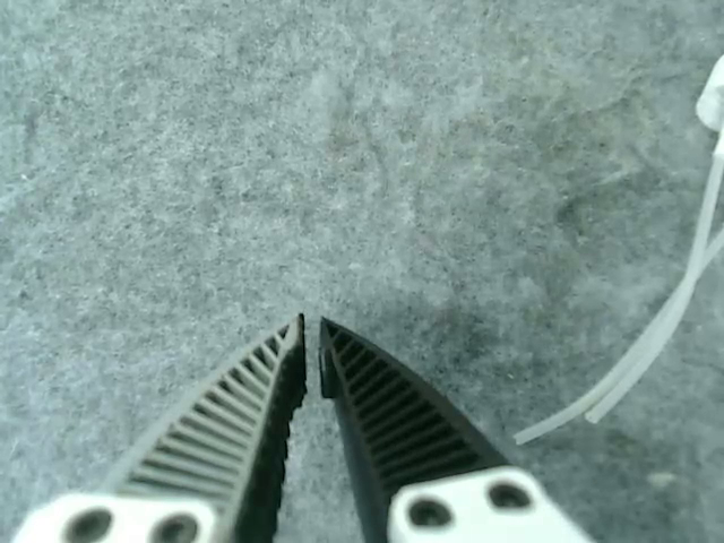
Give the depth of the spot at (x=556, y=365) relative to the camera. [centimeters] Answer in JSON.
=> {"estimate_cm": 15.9}
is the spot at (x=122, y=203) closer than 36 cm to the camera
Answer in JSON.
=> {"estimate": true}
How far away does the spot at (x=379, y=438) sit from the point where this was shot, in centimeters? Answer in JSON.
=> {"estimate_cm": 9.5}
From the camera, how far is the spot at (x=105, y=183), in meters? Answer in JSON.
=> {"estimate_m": 0.183}
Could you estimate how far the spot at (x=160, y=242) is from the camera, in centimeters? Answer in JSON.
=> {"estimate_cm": 17.7}
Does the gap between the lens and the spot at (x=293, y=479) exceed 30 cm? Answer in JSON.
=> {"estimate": false}
